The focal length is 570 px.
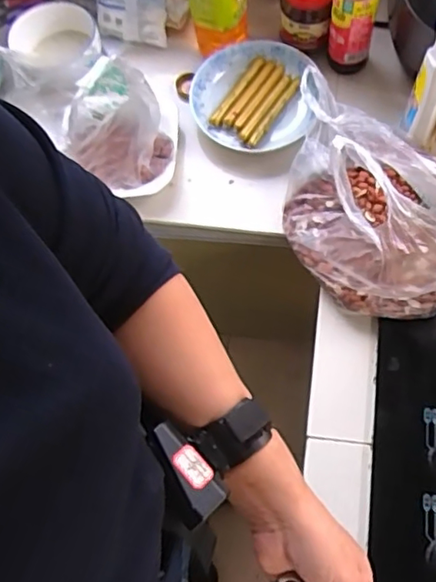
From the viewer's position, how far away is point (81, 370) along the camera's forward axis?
275 millimetres

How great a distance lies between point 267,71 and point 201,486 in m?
0.625

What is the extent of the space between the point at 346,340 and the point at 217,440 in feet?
1.057

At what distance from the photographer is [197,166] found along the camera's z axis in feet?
2.697

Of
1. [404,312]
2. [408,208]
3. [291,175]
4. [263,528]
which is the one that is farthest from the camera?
[291,175]

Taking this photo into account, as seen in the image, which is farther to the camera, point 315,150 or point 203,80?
point 203,80

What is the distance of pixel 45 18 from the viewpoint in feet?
2.865

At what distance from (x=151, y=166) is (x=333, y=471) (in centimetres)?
44.3

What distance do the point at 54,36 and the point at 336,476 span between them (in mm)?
754

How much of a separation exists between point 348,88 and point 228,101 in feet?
0.615

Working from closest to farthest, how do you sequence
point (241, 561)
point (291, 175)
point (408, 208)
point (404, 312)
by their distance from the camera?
1. point (408, 208)
2. point (404, 312)
3. point (291, 175)
4. point (241, 561)

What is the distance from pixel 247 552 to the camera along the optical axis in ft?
4.442

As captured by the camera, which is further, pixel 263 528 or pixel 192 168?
pixel 192 168

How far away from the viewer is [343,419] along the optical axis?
2.218 feet

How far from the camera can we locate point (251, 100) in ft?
2.635

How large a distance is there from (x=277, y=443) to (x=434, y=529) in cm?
30.9

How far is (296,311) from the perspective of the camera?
1.315 metres

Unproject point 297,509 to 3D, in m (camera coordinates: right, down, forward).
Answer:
(0.058, 0.156, 0.420)

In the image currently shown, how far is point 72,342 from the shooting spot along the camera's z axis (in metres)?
0.276

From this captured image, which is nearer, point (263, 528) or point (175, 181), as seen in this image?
point (263, 528)

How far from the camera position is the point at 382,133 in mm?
679

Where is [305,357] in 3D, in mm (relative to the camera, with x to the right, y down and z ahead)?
(214, 159, 1375)

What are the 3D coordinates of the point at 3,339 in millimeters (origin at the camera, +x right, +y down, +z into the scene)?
(-87, 19, 245)
